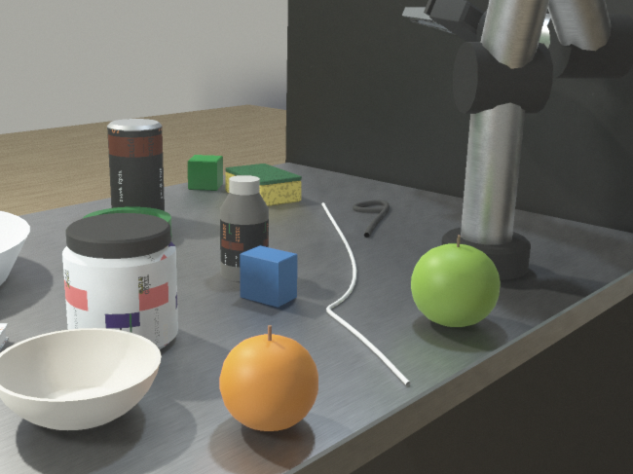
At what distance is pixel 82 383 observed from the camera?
581 mm

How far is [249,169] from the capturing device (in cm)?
114.9

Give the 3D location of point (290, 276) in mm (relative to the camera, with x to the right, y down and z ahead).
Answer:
(-24, 37, 756)

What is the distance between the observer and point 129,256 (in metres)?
0.611

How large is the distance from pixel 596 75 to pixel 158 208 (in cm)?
53.1

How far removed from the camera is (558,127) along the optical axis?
1.059m

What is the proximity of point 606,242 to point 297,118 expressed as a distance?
1.883ft

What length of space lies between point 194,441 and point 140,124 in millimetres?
547

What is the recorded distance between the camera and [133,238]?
611 millimetres

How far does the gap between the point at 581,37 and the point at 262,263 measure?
0.407 metres

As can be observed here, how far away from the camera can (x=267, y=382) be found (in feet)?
1.662

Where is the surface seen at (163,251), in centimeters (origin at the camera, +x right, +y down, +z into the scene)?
(-12.0, 1.1, 63.4)

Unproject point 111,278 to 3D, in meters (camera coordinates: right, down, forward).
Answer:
(-0.155, 0.032, 0.609)

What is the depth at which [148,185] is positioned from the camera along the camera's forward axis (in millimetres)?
985

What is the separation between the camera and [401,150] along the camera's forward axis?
4.036ft

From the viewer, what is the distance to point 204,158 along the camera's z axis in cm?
118.3

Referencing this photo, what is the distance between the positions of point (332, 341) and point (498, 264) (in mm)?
228
